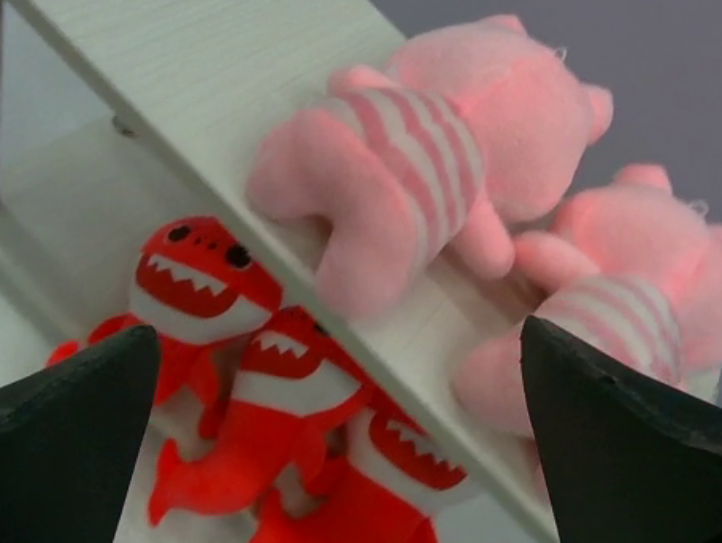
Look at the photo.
Looking at this photo, what's the depth of the point at x=584, y=280? Measure in millimeters.
=> The depth of the point at x=584, y=280 is 290 millimeters.
Looking at this photo, what's the depth of the point at x=354, y=465? Measure in millimeters.
=> The depth of the point at x=354, y=465 is 509 millimeters.
Looking at this photo, what's the depth of the point at x=641, y=310? Measure in millimeters.
=> The depth of the point at x=641, y=310 is 274 millimeters.
Looking at this photo, what's the depth of the point at x=600, y=470? Measure in millimeters.
=> The depth of the point at x=600, y=470 is 101 millimeters.
Looking at this photo, what's the depth of the point at x=407, y=145? Measure in millimeters.
=> The depth of the point at x=407, y=145 is 256 millimeters.
Looking at this photo, what's the depth of the point at x=695, y=165? Measure in millimeters.
=> The depth of the point at x=695, y=165 is 439 millimeters.
